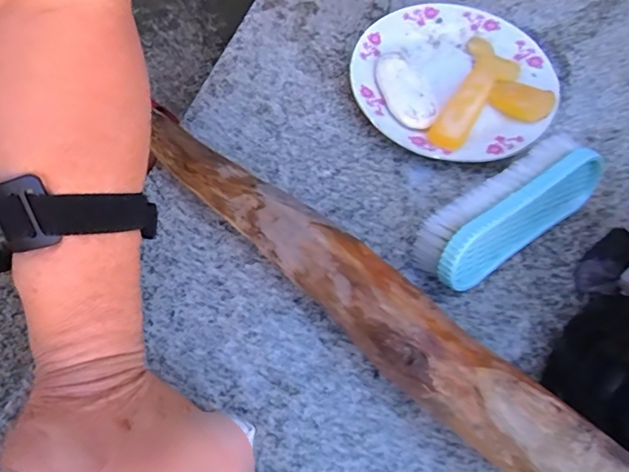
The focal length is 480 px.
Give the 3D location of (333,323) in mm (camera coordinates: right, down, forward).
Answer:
(13, 60, 334)

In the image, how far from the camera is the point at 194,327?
1.076 ft

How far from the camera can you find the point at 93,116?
9.18 inches

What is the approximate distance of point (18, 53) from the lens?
21.6 centimetres

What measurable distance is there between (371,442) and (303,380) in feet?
0.184

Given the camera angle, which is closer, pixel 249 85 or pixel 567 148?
pixel 567 148

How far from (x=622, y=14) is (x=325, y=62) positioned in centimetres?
31.1

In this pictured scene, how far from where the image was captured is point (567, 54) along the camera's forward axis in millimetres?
462

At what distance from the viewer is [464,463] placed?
30.1 centimetres

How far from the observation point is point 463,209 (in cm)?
33.6

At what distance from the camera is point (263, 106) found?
41.7 centimetres

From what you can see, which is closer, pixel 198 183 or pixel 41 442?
pixel 41 442

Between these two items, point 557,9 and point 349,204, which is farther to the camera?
point 557,9

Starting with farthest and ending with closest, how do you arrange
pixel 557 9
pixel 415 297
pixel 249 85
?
pixel 557 9 > pixel 249 85 > pixel 415 297

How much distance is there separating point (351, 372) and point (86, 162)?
0.206 meters

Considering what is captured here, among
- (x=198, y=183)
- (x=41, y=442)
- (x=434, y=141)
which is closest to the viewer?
(x=41, y=442)

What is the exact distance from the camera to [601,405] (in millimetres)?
287

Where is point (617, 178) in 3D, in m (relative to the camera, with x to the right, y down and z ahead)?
(0.248, -0.047, 0.403)

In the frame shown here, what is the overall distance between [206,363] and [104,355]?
0.080 metres

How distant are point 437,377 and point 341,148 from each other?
20.5 cm

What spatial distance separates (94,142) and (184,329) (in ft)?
0.475

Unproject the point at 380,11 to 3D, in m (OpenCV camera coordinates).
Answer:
(0.065, -0.220, 0.474)

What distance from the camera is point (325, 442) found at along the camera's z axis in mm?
300
